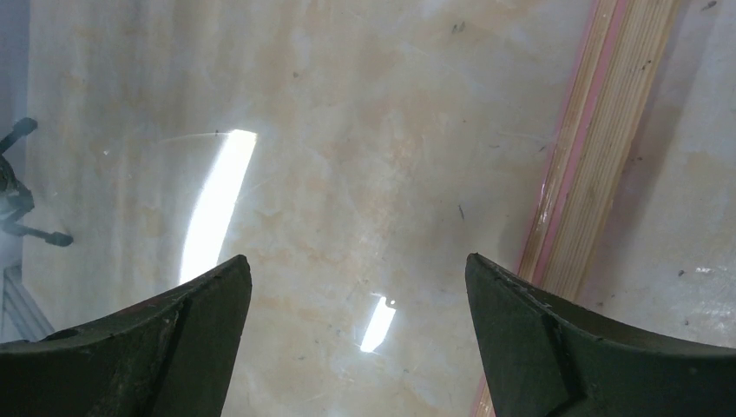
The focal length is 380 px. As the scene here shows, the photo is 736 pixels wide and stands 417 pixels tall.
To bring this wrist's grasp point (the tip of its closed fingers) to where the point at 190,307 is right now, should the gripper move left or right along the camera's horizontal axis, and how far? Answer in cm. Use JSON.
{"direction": "left", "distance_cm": 4.2}

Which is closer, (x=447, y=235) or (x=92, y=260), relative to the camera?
(x=447, y=235)

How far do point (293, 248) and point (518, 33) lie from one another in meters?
0.168

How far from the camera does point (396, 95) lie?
0.189 metres

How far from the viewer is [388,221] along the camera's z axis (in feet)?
0.644

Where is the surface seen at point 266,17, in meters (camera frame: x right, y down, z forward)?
(-0.064, -0.121, 0.234)

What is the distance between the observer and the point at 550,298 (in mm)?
99

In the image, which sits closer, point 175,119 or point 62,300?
point 175,119

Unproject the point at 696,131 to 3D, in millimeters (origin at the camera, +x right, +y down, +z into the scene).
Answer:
(112, -27, 126)

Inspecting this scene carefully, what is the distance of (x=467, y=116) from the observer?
0.556ft

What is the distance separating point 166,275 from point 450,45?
0.294 metres

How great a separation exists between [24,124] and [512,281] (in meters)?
0.617

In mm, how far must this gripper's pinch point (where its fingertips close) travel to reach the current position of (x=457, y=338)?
70

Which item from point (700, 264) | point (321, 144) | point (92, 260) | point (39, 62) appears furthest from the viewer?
point (39, 62)

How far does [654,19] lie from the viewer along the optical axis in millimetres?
130

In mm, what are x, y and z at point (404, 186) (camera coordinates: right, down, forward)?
(18, -12, 190)

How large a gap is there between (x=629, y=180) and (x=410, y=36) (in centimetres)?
11.4

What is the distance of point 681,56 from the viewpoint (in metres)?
0.127

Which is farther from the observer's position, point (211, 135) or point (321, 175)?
point (211, 135)

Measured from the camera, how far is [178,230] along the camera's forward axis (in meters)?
0.307

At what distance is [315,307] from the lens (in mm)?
230

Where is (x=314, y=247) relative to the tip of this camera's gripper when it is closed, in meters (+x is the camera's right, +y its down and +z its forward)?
(-0.028, 0.001, 0.077)

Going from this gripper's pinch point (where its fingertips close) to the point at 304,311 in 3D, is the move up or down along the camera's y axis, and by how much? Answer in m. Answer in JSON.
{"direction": "down", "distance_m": 0.042}

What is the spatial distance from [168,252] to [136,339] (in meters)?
0.276

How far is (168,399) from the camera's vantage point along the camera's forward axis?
85mm

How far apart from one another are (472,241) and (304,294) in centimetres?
11.4

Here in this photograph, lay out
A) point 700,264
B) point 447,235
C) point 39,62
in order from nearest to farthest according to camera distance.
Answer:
point 700,264 → point 447,235 → point 39,62
